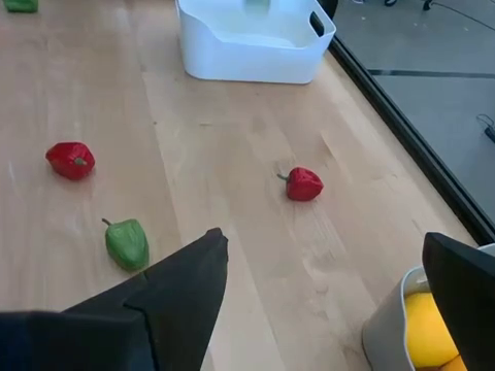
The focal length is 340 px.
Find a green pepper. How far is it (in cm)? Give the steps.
Position in the image: (127, 246)
Edge pixels: (123, 221), (130, 270)
Size in pixels = sqrt((130 - 123)^2 + (270 - 221)^2) = 49 px
Actual size ≈ 3.6 cm
Distance = focal length * actual size / size in pixels = 340 * 3.6 / 49 = 25.0 cm
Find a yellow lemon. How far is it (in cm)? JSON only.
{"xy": [430, 343], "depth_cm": 22.6}
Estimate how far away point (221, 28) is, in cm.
50.1
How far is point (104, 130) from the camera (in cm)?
32.8
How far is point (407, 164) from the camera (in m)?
0.423
